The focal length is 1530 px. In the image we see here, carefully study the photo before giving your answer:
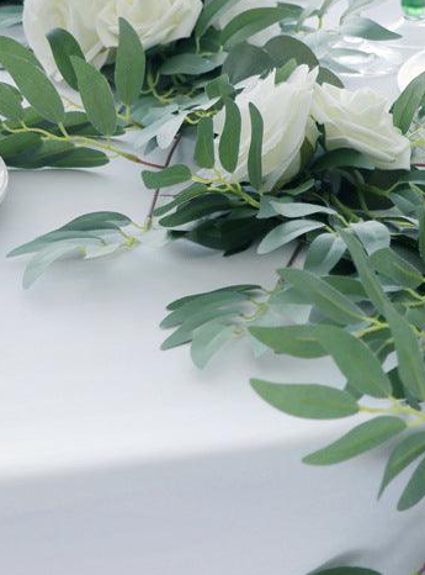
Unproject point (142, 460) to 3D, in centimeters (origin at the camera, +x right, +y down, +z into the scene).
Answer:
(-3, 8, 67)

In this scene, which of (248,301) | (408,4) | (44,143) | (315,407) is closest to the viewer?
(315,407)

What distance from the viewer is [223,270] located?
820mm

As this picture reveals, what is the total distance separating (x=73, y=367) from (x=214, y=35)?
0.33 m

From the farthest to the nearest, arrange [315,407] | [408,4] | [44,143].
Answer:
[408,4], [44,143], [315,407]

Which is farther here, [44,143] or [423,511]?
[44,143]

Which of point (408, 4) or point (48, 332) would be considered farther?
point (408, 4)

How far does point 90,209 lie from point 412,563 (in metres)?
0.30

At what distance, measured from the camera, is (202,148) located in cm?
80

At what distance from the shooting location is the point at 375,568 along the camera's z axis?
0.73 metres

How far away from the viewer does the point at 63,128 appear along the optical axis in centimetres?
90

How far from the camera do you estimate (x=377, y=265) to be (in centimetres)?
74

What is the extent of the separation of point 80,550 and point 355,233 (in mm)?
211

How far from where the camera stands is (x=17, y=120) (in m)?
0.90

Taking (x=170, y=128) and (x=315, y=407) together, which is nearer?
(x=315, y=407)

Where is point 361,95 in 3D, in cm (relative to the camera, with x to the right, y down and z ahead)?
(8, -10, 82)

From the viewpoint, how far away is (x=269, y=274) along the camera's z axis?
0.81 m

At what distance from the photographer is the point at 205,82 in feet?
3.22

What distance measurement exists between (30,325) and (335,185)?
0.62 ft

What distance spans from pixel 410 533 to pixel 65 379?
18 cm

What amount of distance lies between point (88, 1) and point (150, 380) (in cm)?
33

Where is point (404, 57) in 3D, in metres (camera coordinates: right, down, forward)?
(0.15, -0.17, 1.16)

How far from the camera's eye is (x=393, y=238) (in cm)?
80
